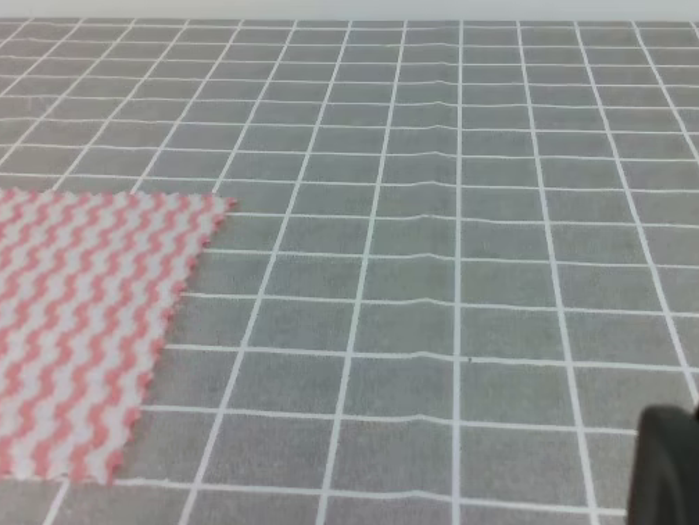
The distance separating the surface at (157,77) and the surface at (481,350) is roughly 36.0 centimeters.
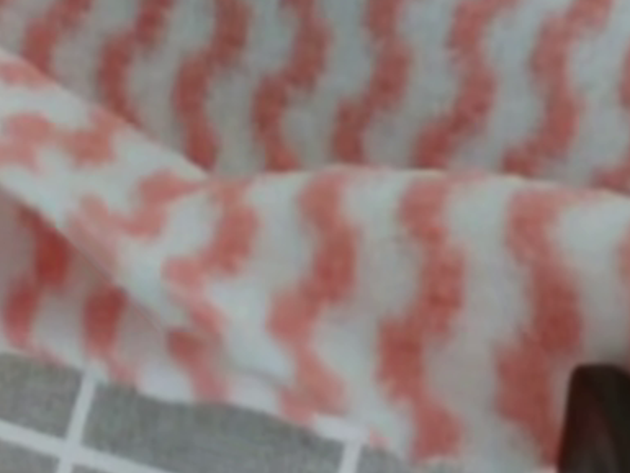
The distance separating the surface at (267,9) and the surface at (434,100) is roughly 3.3 centimeters.
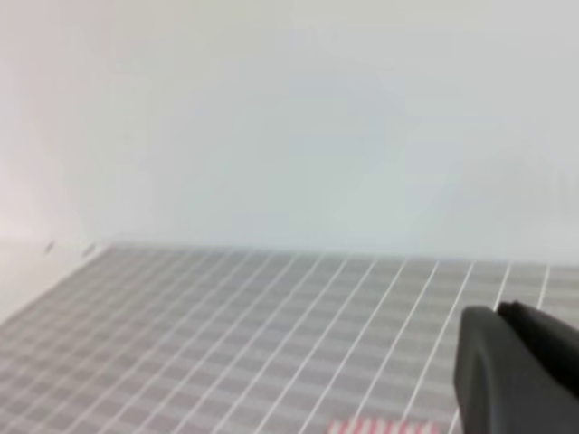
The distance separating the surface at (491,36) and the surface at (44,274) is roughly 89.1 centimeters.
